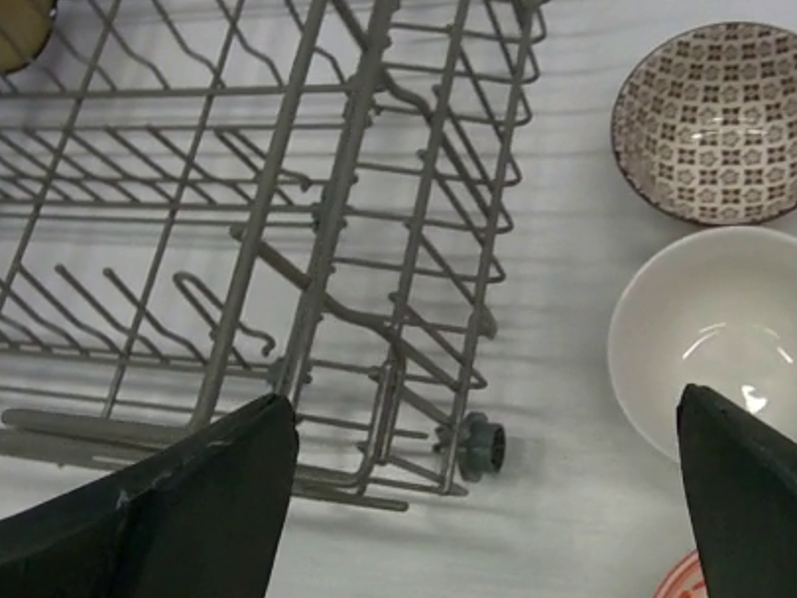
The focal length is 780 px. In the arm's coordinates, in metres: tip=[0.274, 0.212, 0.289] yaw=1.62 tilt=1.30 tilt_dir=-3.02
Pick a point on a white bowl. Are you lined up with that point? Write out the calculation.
White bowl: at (742, 313)
Where the gripper would land if lowered straight down: (647, 557)
Gap right in the picture ≈ 0.060 m
Gap up in the picture ≈ 0.112 m
Picture right, in the arm's axes = (cos(yaw), sin(yaw)) = (cos(1.62), sin(1.62)) = (-0.049, 0.999)
Picture up, in the arm's axes = (-sin(yaw), cos(yaw)) = (-0.999, -0.049)
Move = gap right × picture right + gap up × picture up = 0.060 × (-0.049, 0.999) + 0.112 × (-0.999, -0.049) = (-0.115, 0.054) m
Goal = tip + move = (0.274, 0.212) + (-0.115, 0.054) = (0.159, 0.266) m
Length of the move = √((-0.115)² + 0.054²) = 0.127 m
Lined up (within 0.02 m)? 0.127 ≥ 0.02, so no
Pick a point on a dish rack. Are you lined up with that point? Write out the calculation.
Dish rack: at (231, 197)
Where the gripper would land if lowered straight down: (647, 557)
Gap right in the picture ≈ -0.238 m
Gap up in the picture ≈ 0.222 m
Picture right, in the arm's axes = (cos(yaw), sin(yaw)) = (cos(1.62), sin(1.62)) = (-0.049, 0.999)
Picture up, in the arm's axes = (-sin(yaw), cos(yaw)) = (-0.999, -0.049)
Move = gap right × picture right + gap up × picture up = -0.238 × (-0.049, 0.999) + 0.222 × (-0.999, -0.049) = (-0.210, -0.249) m
Goal = tip + move = (0.274, 0.212) + (-0.210, -0.249) = (0.064, -0.037) m
Length of the move = √((-0.210)² + (-0.249)²) = 0.326 m
Lined up (within 0.02 m)? 0.326 ≥ 0.02, so no
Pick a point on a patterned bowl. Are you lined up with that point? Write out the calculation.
Patterned bowl: at (735, 117)
Where the gripper would land if lowered straight down: (647, 557)
Gap right in the picture ≈ 0.070 m
Gap up in the picture ≈ 0.232 m
Picture right, in the arm's axes = (cos(yaw), sin(yaw)) = (cos(1.62), sin(1.62)) = (-0.049, 0.999)
Picture up, in the arm's axes = (-sin(yaw), cos(yaw)) = (-0.999, -0.049)
Move = gap right × picture right + gap up × picture up = 0.070 × (-0.049, 0.999) + 0.232 × (-0.999, -0.049) = (-0.235, 0.059) m
Goal = tip + move = (0.274, 0.212) + (-0.235, 0.059) = (0.039, 0.271) m
Length of the move = √((-0.235)² + 0.059²) = 0.242 m
Lined up (within 0.02 m)? 0.242 ≥ 0.02, so no
